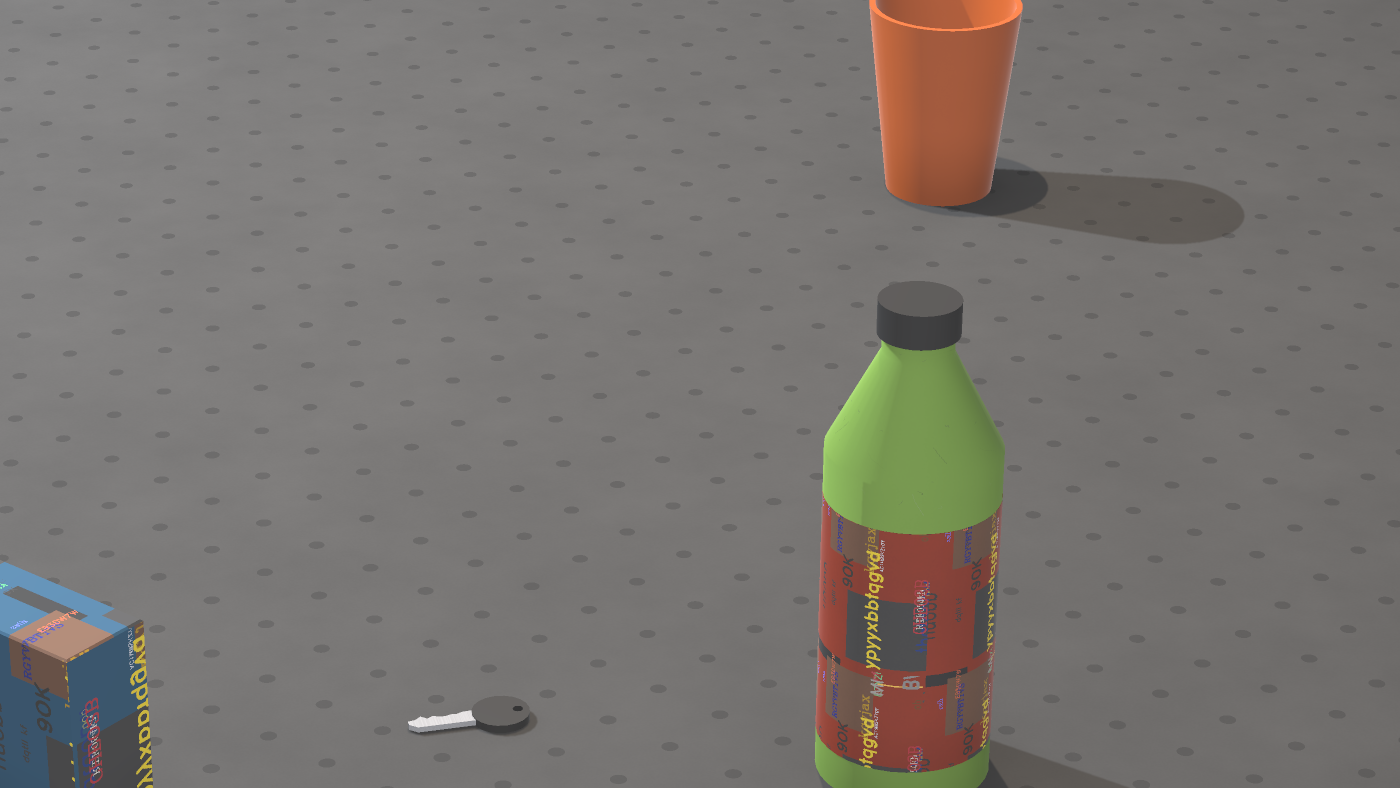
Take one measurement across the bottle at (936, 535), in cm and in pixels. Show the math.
Actual size ≈ 6.4 cm
Opposite edges: (821, 532), (1000, 538)
Size in pixels = √((1000 - 821)² + (538 - 532)²) = 179 px
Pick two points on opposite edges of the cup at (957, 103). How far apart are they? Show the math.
Actual size ≈ 6.2 cm
Opposite edges: (878, 103), (1005, 103)
Size in pixels = 1005 - 878 = 127 px
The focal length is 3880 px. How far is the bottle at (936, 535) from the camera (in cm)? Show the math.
Depth = focal length · actual size / size in pixels = 3880 · 6.4 / 179 = 138.7 cm
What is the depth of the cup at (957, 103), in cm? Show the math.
Depth = focal length · actual size / size in pixels = 3880 · 6.2 / 127 = 189.4 cm
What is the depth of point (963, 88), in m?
1.870
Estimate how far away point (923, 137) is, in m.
1.886
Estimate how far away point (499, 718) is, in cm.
145.6
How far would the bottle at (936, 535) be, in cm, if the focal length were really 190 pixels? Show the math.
Depth = focal length · actual size / size in pixels = 190 · 6.4 / 179 = 6.8 cm
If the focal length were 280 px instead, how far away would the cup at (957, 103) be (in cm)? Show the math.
Depth = focal length · actual size / size in pixels = 280 · 6.2 / 127 = 13.7 cm
